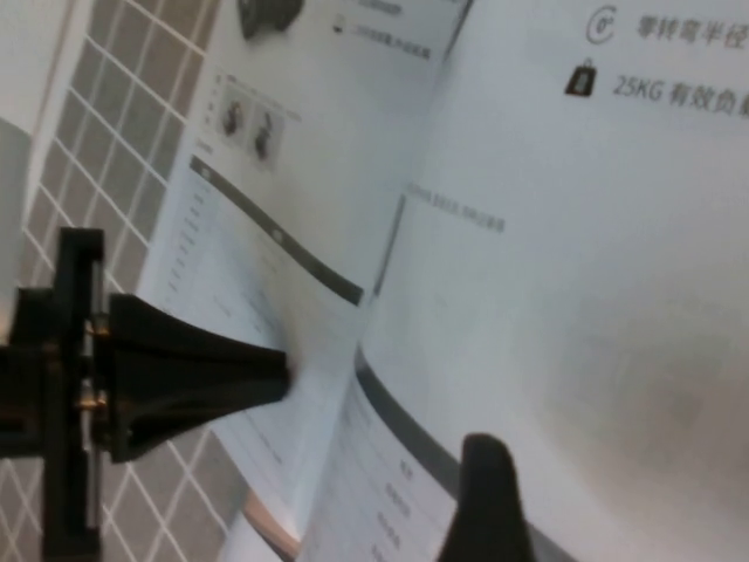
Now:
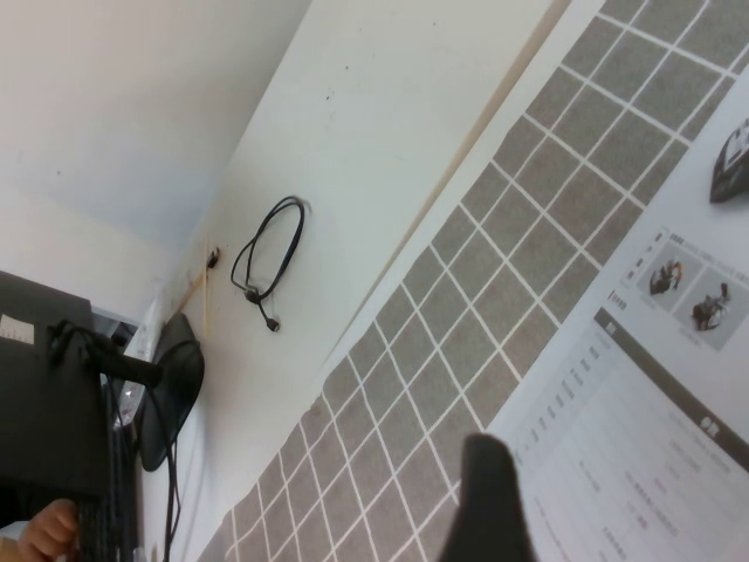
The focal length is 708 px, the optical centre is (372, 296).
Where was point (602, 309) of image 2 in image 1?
[194, 157]
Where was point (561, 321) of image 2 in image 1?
[167, 180]
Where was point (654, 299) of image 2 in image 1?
[230, 139]
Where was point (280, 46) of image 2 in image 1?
out of view
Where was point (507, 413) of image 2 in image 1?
[149, 278]
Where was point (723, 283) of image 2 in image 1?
[266, 113]
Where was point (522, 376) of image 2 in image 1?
[149, 241]
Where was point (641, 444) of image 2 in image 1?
[241, 266]
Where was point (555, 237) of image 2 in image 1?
[147, 101]
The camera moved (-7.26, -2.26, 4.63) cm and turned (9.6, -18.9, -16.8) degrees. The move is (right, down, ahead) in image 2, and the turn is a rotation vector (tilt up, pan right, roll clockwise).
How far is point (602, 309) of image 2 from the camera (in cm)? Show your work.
Same point in image 1: (194, 157)
Lens distortion: small
Corrected for the turn = (194, 157) rotated by (-9.6, 18.9, 16.8) degrees = (458, 268)
Shift in x = 458 - 602 = -144 px
Pixels from centre = 458 - 372 = 86 px
Depth = (focal length * move right - pixels from centre * move ahead) / shift = (708 * (-7.26) - 86 * 4.63) / (-144) = (-5140.08 - 398.18) / (-144) = -5538.26 / (-144) = 38.5 cm
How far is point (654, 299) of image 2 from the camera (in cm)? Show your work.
Same point in image 1: (230, 139)
Lens distortion: small
Corrected for the turn = (230, 139) rotated by (-9.6, 18.9, 16.8) degrees = (497, 260)
Shift in x = 497 - 654 = -157 px
Pixels from centre = 497 - 372 = 125 px
Depth = (focal length * move right - pixels from centre * move ahead) / shift = (708 * (-7.26) - 125 * 4.63) / (-157) = (-5140.08 - 578.75) / (-157) = -5718.83 / (-157) = 36.4 cm
